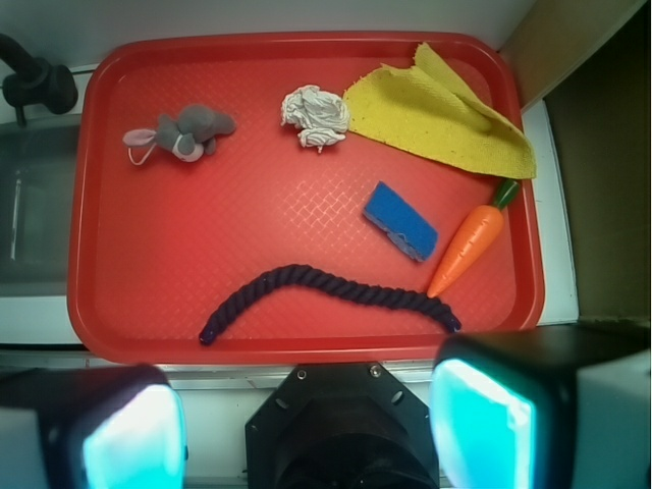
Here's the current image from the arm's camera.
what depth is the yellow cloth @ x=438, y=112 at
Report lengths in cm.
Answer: 30.5 cm
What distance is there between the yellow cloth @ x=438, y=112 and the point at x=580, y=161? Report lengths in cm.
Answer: 13.9 cm
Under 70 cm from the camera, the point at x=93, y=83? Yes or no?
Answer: yes
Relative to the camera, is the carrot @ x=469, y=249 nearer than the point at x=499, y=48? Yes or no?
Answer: yes
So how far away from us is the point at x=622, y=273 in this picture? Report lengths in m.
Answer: 0.251 m
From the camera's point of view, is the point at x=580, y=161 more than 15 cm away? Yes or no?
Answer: yes
